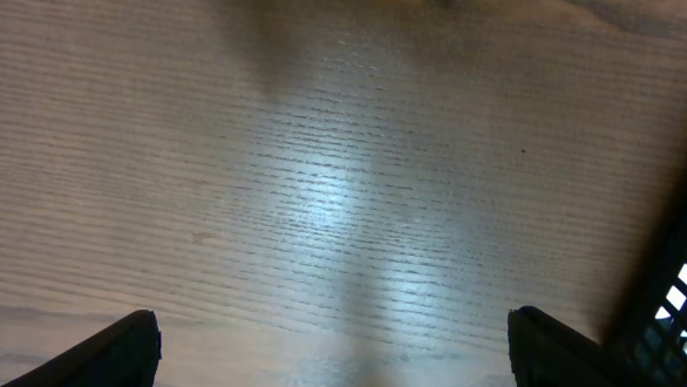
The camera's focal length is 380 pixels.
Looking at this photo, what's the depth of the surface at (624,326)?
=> 8.1in
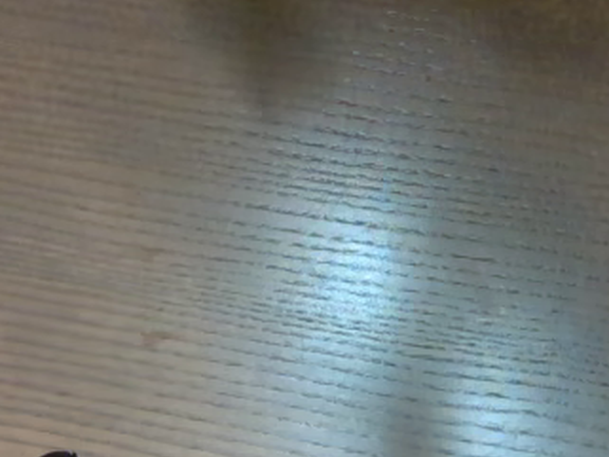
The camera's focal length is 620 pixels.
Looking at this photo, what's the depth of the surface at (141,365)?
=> 8.4in
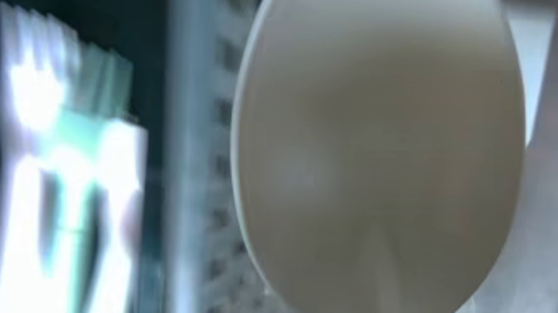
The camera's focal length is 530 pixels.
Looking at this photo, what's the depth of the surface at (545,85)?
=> 6.6in
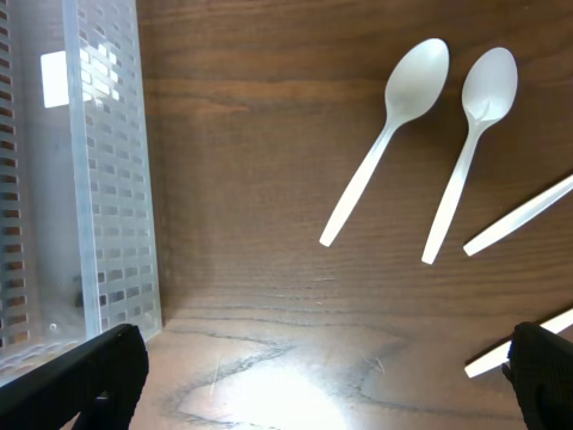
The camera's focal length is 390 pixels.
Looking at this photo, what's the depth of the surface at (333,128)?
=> 11.5in
